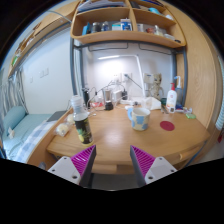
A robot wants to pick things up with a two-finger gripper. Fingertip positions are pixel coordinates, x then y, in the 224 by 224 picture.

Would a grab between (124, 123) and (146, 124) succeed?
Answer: No

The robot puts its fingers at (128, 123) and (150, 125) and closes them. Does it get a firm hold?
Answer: No

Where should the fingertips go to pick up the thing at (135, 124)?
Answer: [[130, 115], [150, 117]]

